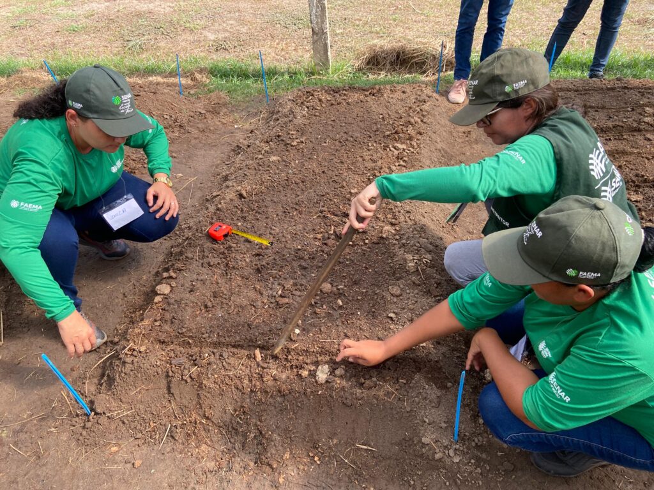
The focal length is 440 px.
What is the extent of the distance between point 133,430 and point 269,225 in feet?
4.89

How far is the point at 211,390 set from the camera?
2152 millimetres

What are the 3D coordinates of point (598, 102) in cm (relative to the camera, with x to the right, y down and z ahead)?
(258, -136, 423)

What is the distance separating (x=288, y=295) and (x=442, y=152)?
6.65ft

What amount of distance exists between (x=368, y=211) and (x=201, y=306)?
127 cm

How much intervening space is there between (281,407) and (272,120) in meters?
2.99

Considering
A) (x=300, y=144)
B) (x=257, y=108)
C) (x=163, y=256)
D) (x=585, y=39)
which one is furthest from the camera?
(x=585, y=39)

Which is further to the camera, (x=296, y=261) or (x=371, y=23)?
(x=371, y=23)

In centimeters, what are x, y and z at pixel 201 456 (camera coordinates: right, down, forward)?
(-58, 98, 204)

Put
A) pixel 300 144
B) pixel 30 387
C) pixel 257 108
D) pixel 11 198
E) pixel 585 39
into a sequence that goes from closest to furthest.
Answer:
pixel 11 198, pixel 30 387, pixel 300 144, pixel 257 108, pixel 585 39

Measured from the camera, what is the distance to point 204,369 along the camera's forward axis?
222 cm

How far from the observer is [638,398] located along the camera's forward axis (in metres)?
1.29

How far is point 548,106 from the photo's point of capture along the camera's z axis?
1818 millimetres

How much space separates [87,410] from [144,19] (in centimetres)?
767

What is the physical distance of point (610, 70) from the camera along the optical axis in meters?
5.04

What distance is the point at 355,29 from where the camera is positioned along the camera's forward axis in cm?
687

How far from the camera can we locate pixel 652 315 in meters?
1.28

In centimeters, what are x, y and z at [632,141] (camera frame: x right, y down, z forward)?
(259, -88, 377)

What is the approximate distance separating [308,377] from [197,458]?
2.05 ft

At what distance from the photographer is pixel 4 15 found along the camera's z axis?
28.3 feet

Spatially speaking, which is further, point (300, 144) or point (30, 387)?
point (300, 144)

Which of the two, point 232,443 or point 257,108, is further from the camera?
point 257,108

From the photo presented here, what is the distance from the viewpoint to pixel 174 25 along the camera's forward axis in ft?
24.5
